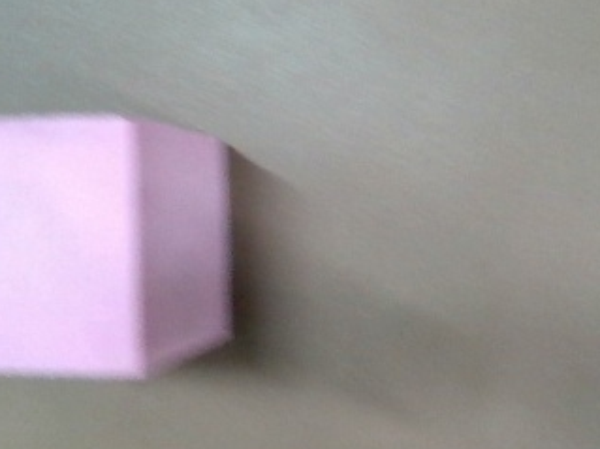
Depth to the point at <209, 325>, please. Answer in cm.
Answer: Close to 22.4 centimeters.
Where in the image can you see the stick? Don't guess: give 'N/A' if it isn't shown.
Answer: N/A
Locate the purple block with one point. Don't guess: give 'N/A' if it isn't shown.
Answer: <63, 243>
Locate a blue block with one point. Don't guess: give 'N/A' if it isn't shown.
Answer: N/A
